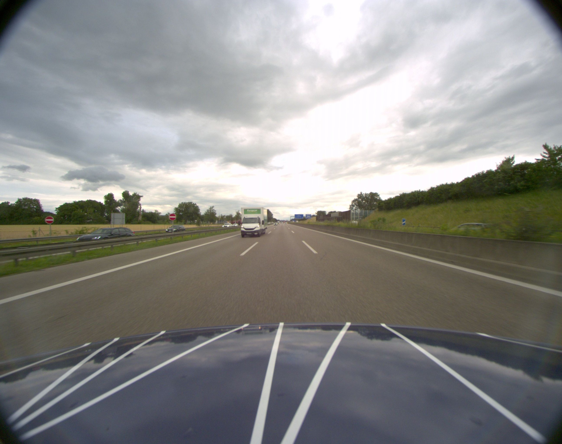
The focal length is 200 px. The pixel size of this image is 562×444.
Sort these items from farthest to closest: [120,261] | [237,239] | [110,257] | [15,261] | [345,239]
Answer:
[237,239] > [345,239] > [110,257] > [120,261] > [15,261]

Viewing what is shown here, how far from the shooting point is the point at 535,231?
16.1 ft

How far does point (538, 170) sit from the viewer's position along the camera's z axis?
32195 mm

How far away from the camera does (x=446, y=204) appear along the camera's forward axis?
48.3 meters

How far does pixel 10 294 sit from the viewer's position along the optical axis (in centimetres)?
502

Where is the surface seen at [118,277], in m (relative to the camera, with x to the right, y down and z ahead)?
(-5.28, 1.74, 6.39)

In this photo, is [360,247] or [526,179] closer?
[360,247]

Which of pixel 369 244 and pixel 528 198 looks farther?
pixel 528 198

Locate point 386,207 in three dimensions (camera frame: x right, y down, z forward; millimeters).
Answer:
(42055, -6830, 79360)

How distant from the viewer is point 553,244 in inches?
190

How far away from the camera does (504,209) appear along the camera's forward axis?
32224 mm

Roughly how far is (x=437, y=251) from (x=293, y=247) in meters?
7.21

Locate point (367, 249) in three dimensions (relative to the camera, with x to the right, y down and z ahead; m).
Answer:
(4.72, 1.41, 10.89)

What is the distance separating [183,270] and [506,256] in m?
9.74

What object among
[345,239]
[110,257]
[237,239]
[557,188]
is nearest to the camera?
[110,257]

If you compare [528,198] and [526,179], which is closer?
[528,198]

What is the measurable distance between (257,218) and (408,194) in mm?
63983

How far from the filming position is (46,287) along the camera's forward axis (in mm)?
5491

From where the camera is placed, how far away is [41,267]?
24.9 feet

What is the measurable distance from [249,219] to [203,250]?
10.4 meters

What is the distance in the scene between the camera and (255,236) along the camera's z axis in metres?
22.6

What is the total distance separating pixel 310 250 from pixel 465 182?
2111 inches

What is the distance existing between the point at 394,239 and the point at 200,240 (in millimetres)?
16835
